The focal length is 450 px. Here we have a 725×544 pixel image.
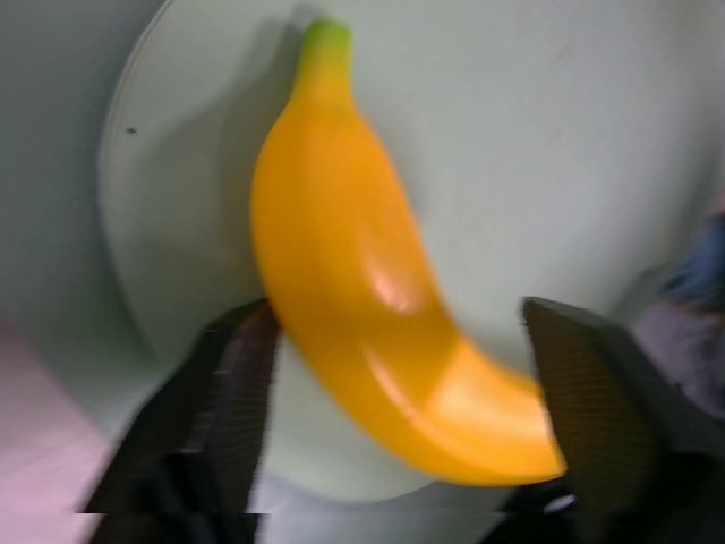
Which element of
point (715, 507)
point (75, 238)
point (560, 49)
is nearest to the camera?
point (715, 507)

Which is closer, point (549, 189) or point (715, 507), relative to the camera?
point (715, 507)

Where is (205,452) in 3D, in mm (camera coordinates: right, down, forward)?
(-22, 25, 61)

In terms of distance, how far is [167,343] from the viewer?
9.1 cm

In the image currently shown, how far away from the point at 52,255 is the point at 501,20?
0.128 meters

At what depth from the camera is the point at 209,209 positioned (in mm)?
90

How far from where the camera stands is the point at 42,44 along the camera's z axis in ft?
0.243

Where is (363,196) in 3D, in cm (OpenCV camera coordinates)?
(0.0, -1.5, 8.5)

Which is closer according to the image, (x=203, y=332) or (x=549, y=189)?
(x=203, y=332)

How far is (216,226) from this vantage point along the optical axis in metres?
0.092

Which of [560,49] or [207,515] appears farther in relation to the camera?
[560,49]

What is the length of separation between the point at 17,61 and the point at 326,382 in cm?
8.0

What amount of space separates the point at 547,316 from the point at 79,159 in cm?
9.7

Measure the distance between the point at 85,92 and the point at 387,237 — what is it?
0.061 metres

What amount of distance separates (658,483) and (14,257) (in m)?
0.110

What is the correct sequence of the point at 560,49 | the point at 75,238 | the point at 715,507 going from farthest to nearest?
the point at 560,49
the point at 75,238
the point at 715,507

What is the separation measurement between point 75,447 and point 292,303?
5.4 cm

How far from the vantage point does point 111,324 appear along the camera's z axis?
87 millimetres

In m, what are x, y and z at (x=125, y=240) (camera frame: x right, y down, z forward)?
(-0.045, -0.007, 0.084)

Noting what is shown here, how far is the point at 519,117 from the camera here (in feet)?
0.448

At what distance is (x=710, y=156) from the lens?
0.709 ft

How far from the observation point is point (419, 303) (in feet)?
0.306

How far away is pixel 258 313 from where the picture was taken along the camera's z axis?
8.9cm
